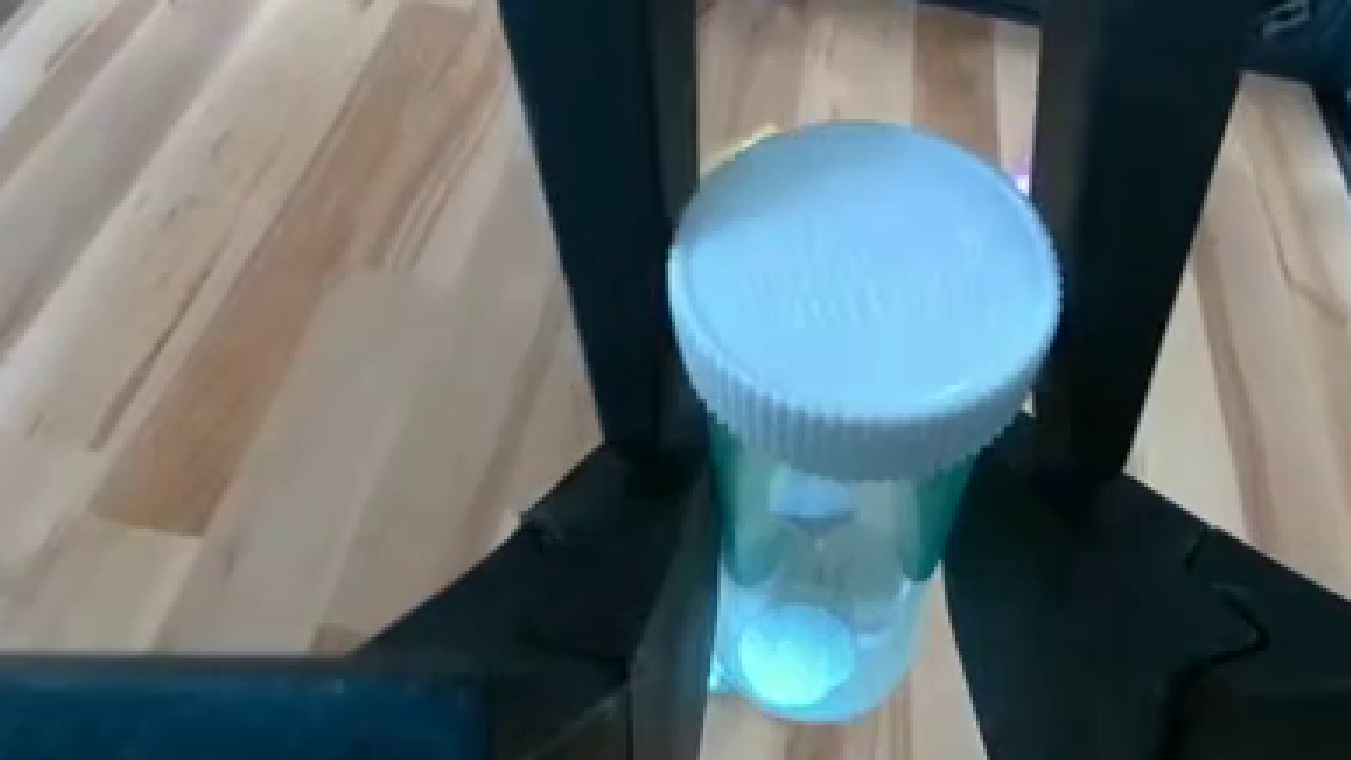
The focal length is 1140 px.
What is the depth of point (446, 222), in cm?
45.5
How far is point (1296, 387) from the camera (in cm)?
46.6
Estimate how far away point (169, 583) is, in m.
0.340
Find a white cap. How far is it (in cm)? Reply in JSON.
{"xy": [862, 281], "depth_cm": 7.6}
